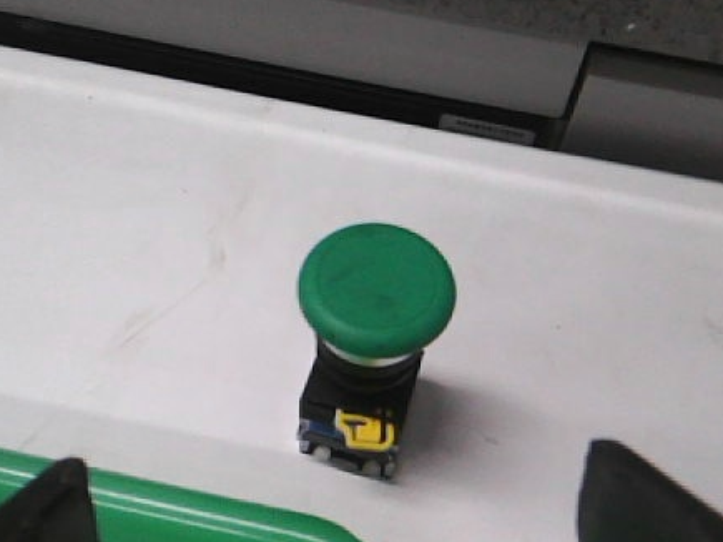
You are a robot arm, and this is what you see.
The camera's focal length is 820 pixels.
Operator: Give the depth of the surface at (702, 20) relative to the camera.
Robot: It's roughly 27 centimeters from the lens.
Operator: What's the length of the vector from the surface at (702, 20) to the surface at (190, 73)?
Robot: It's about 20 centimeters.
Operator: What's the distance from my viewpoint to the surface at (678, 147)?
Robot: 33 centimeters from the camera.
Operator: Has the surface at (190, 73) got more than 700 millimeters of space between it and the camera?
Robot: No.
